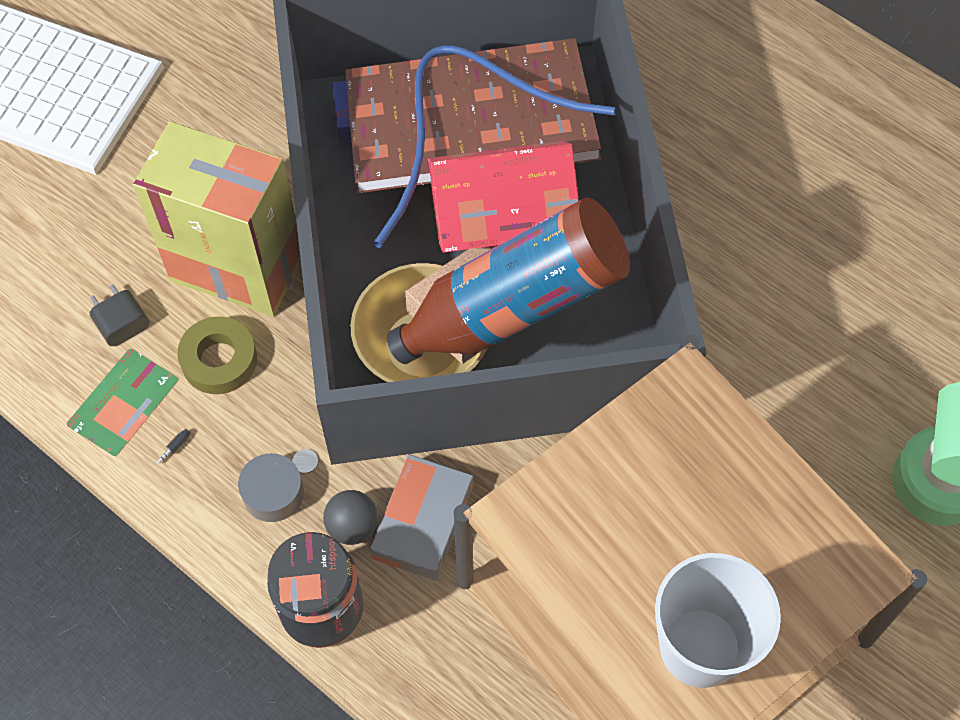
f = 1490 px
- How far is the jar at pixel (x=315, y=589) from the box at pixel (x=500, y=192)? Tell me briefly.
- The distance is about 1 foot.
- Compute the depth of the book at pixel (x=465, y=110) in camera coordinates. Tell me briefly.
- Maybe 4 feet.
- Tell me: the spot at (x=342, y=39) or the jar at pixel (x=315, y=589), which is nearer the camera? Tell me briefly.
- It's the jar at pixel (x=315, y=589).
